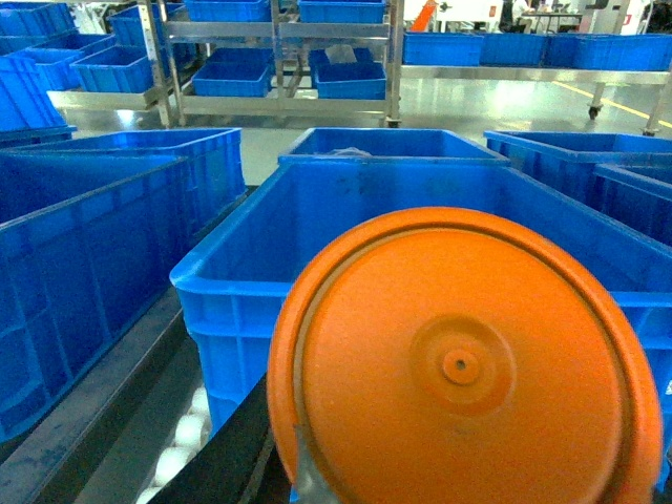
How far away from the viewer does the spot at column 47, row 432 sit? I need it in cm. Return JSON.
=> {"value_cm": 31.8}
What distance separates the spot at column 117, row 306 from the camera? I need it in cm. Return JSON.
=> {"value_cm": 46.1}
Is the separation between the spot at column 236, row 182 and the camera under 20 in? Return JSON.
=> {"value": false}
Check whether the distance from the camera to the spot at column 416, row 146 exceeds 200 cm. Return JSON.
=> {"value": false}
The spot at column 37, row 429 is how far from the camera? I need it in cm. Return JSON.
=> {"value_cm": 32.0}
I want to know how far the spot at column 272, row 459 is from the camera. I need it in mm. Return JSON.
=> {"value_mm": 69}
